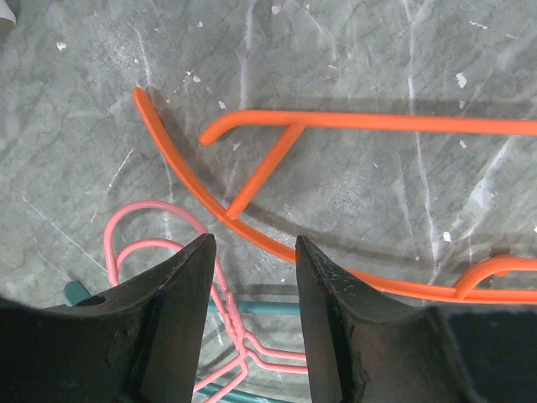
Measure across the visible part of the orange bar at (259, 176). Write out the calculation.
Real size ≈ 5.5 cm
Endpoints: (230, 217), (298, 124)
Apparent size = sqrt((298 - 230)^2 + (217 - 124)^2) = 115 px
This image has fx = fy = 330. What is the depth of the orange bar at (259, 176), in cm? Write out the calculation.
Distance = focal length * real size / apparent size = 330 * 5.5 / 115 = 15.8 cm
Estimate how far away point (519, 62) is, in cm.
14.6
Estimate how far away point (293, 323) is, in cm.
20.9
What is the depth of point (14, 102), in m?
0.155
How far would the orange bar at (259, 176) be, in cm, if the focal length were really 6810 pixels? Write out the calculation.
Distance = focal length * real size / apparent size = 6810 * 5.5 / 115 = 325.7 cm
